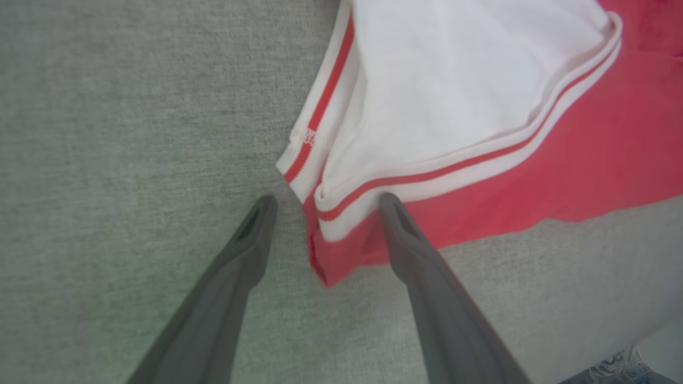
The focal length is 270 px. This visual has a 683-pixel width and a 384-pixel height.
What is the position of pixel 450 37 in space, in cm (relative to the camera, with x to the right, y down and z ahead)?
(4.6, -6.6, 10.9)

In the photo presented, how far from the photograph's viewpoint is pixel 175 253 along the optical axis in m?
0.10

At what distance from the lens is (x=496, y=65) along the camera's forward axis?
11.6cm

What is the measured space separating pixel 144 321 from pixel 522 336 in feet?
0.61

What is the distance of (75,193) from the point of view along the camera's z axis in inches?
3.40

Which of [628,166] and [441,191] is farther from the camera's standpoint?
[628,166]

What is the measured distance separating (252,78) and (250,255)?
0.209ft

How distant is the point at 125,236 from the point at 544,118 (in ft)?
0.60

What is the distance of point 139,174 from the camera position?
3.56 inches

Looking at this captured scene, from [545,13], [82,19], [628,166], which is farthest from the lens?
[628,166]

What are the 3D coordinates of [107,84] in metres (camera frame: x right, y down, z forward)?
(-0.080, -0.037, 0.086)

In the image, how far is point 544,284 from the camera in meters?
0.15

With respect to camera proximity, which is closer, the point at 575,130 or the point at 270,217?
the point at 270,217

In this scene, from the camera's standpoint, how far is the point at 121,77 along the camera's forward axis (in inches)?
3.42

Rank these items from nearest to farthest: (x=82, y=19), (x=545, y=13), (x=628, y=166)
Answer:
(x=82, y=19), (x=545, y=13), (x=628, y=166)

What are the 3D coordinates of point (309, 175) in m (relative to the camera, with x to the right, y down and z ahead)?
(-0.013, -0.007, 0.104)

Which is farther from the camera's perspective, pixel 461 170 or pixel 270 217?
pixel 461 170

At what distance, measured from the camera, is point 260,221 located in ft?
0.29

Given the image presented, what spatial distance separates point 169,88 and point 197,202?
4.1 centimetres

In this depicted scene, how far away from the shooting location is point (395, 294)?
4.76 inches

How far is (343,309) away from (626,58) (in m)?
0.20

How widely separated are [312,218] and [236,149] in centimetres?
3.9

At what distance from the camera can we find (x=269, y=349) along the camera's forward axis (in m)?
0.11
